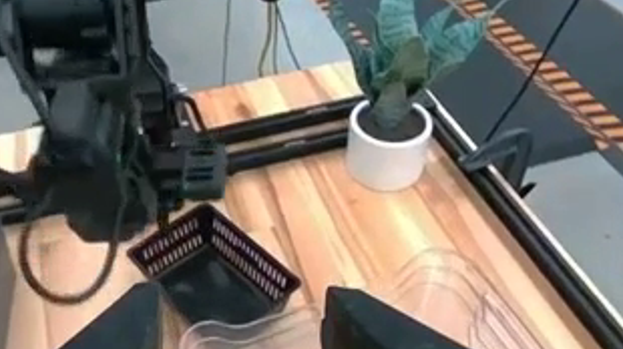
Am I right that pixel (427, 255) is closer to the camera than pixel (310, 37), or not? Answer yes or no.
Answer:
yes
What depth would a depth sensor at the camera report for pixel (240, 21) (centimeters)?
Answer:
approximately 257 cm
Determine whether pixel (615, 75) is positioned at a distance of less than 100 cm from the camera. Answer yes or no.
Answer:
no
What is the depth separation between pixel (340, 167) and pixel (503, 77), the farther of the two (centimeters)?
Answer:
approximately 163 cm
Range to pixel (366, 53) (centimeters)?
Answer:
approximately 76 cm
